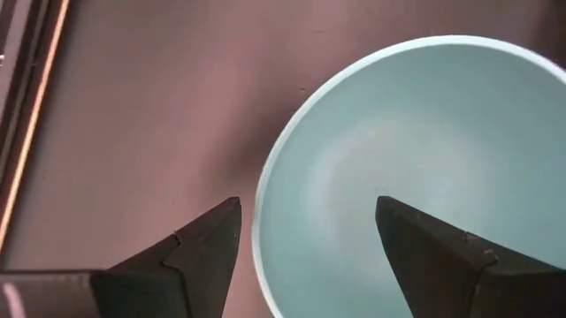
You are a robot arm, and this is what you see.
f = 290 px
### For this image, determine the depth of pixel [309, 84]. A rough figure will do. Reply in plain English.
Pixel [309, 84] has a depth from the camera of 18 cm.

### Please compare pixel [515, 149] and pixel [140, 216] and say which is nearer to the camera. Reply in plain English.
The nearer to the camera, of pixel [515, 149] and pixel [140, 216], is pixel [515, 149].

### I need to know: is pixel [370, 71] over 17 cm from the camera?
No.

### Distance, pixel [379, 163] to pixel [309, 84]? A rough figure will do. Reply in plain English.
Going straight from pixel [379, 163] to pixel [309, 84] covers 6 cm.

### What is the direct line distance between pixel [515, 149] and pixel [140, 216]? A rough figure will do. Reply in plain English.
Pixel [515, 149] and pixel [140, 216] sit about 22 cm from each other.

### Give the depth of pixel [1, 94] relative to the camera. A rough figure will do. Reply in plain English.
From the lens, pixel [1, 94] is about 16 cm away.

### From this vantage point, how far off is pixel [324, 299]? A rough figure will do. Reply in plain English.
As far as I can tell, pixel [324, 299] is 15 cm from the camera.

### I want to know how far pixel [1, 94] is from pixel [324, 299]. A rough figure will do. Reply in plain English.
A straight line from pixel [1, 94] to pixel [324, 299] would be 21 cm long.

